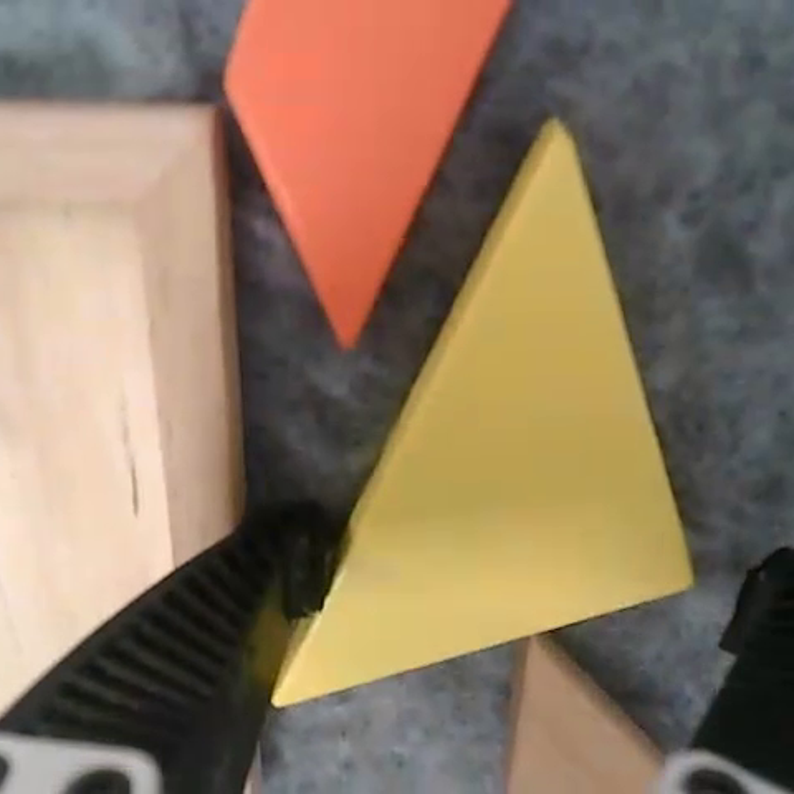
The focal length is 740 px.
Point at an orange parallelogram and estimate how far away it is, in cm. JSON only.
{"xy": [348, 116], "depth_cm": 8.9}
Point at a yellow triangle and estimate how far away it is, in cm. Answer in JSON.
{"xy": [513, 480], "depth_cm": 10.7}
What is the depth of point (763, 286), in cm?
10.0
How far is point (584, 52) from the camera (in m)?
0.09
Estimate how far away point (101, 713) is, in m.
0.08
